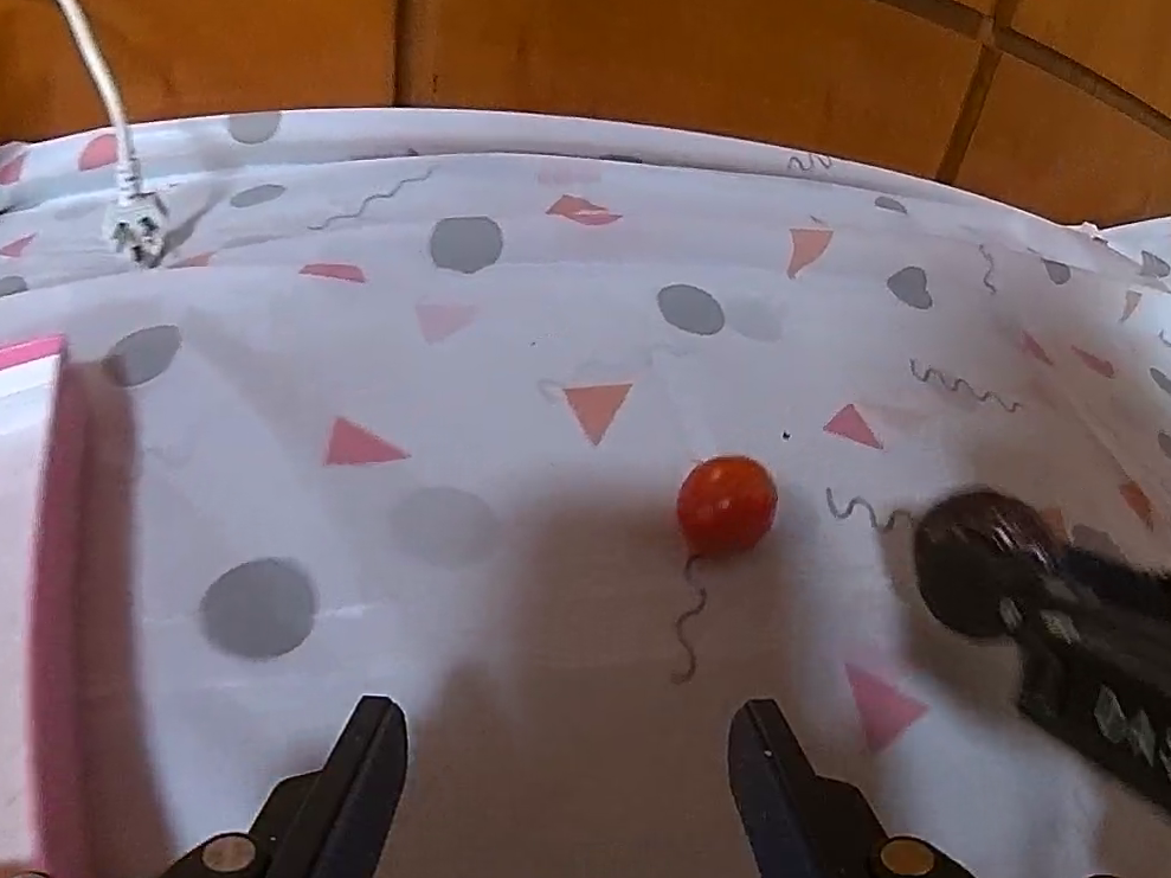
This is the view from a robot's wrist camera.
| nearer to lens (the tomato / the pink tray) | the pink tray |
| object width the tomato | 3.0cm |
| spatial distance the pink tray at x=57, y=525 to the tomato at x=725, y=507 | 17.8cm |
